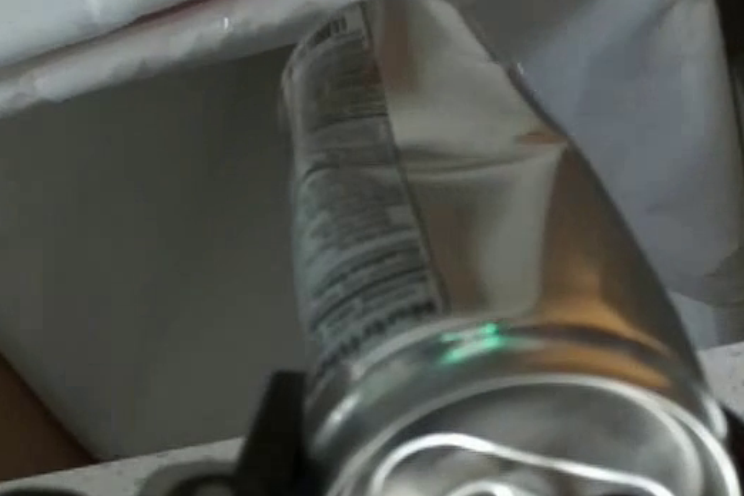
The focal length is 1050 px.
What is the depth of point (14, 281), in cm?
54.7
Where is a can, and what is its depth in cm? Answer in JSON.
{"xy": [515, 422], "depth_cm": 13.4}
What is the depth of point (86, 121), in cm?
56.8
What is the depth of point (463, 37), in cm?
21.3
